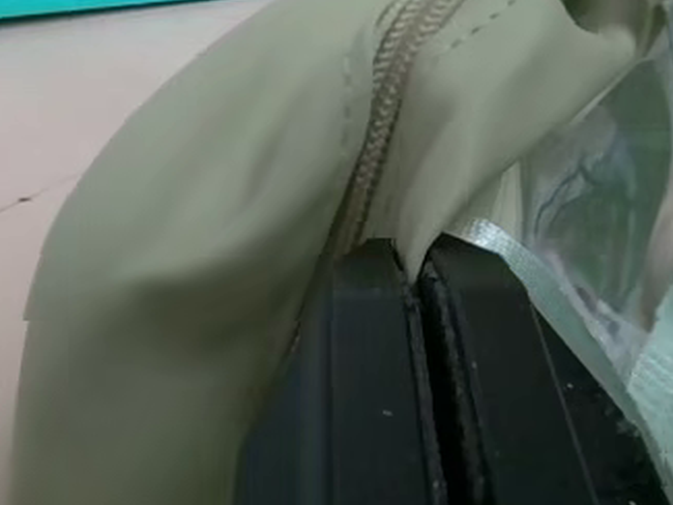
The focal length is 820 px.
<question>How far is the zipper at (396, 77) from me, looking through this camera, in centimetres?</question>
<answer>I'd estimate 10.2 cm.</answer>
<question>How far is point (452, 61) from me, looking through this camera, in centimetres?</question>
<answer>I'd estimate 10.3 cm.</answer>
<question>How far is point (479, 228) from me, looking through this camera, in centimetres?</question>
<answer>I'd estimate 10.0 cm.</answer>
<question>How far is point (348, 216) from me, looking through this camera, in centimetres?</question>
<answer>I'd estimate 10.3 cm.</answer>
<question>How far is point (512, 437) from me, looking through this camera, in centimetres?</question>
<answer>I'd estimate 6.2 cm.</answer>
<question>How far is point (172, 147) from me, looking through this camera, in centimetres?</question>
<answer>I'd estimate 10.9 cm.</answer>
